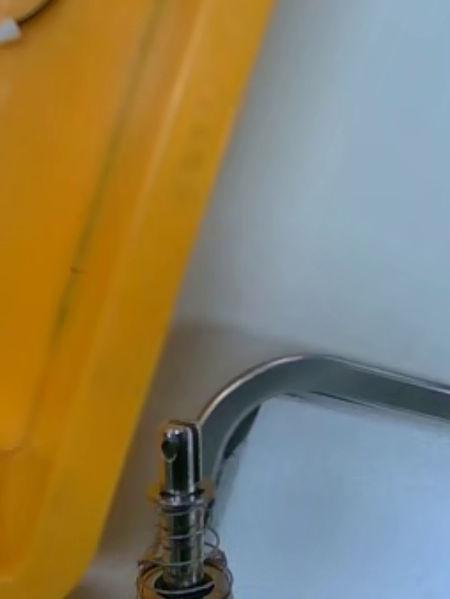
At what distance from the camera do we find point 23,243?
0.717 ft

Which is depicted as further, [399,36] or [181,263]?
[399,36]

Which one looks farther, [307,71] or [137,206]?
[307,71]

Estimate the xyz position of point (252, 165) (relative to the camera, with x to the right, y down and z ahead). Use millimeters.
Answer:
(9, -44, 231)

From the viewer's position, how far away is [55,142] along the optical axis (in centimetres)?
21.4

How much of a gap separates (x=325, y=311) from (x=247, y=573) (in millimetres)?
102

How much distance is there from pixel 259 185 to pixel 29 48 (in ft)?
0.274

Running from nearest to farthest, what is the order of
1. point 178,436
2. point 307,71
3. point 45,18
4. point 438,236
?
point 178,436
point 45,18
point 307,71
point 438,236

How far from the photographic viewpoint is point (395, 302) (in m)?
0.252

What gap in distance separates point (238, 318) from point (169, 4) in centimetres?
10.2

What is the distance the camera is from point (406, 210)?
0.246 meters

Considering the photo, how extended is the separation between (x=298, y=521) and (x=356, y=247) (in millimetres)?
104

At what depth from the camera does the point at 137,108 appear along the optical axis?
0.217m

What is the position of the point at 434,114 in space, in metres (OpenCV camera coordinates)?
(0.071, -0.063, 0.242)

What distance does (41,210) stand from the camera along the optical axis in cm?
21.8

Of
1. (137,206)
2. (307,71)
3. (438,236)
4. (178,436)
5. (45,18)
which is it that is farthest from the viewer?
(438,236)

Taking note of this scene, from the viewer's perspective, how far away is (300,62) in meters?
0.228

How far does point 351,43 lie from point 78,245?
111 millimetres

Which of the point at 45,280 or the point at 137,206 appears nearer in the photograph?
the point at 137,206

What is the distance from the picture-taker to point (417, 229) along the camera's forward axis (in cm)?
24.9

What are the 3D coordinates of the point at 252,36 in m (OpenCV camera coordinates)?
(0.006, -0.059, 0.157)

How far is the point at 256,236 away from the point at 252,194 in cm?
1.4

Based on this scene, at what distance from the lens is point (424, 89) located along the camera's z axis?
0.785 ft
